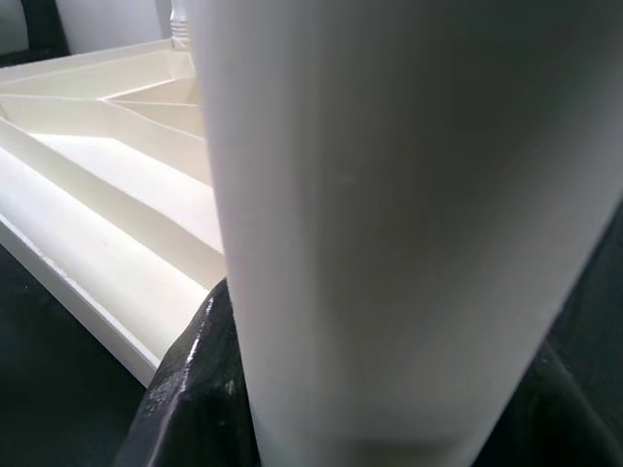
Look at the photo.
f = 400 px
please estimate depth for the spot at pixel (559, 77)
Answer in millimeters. That's 42 mm.
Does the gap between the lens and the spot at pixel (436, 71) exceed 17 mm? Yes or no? yes
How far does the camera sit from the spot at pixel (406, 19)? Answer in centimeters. 3.8 cm.
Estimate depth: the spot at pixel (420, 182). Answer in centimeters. 4.6 cm.
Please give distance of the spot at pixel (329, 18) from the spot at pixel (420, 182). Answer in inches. approx 0.8 in
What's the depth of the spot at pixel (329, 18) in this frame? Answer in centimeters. About 3.9 cm.
